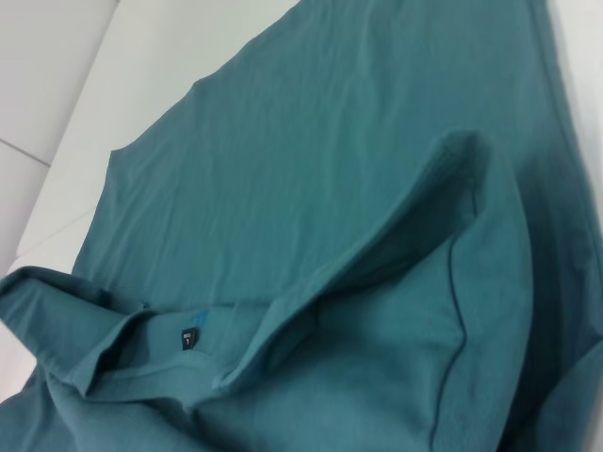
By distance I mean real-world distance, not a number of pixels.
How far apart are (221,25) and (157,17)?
0.892 ft

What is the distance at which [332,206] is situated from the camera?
13.50 inches

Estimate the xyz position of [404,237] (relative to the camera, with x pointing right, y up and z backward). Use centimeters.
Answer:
(4.7, -0.4, -27.6)

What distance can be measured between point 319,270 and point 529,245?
118 mm

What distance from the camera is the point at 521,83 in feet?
0.917

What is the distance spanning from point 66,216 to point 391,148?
566 millimetres

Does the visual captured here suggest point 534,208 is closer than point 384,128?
Yes

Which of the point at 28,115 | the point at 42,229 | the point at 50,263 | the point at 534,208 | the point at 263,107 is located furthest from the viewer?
the point at 28,115

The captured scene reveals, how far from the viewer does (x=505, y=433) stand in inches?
8.40

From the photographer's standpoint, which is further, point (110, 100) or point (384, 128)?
point (110, 100)

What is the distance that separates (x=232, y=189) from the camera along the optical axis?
17.52 inches

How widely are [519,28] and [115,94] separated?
0.685m

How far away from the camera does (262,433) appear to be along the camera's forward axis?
0.289 metres

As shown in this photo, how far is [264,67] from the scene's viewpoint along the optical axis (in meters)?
0.507

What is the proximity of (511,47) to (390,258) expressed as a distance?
126 mm

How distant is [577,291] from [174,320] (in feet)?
0.886

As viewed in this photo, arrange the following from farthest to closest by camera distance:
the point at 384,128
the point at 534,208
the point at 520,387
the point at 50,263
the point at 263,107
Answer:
the point at 50,263 > the point at 263,107 > the point at 384,128 > the point at 534,208 > the point at 520,387

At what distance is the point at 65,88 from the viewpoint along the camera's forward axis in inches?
40.04

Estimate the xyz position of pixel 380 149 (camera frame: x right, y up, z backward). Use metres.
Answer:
(0.043, 0.047, -0.335)

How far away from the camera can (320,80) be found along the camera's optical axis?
1.388ft

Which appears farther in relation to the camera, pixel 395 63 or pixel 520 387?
pixel 395 63

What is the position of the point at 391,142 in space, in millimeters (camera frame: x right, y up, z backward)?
(49, 50, -330)

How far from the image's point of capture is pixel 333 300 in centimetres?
29.5
